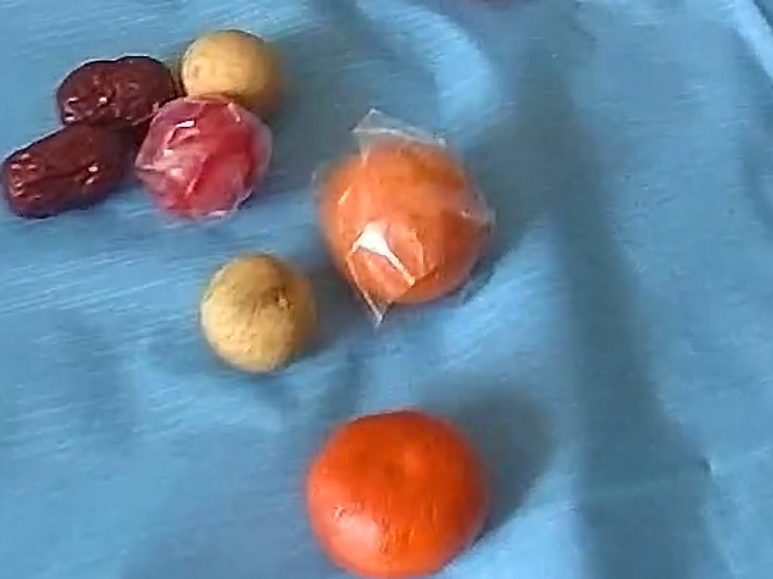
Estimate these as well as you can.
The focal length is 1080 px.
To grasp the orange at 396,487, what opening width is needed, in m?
0.038m.

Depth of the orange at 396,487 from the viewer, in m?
0.217m.

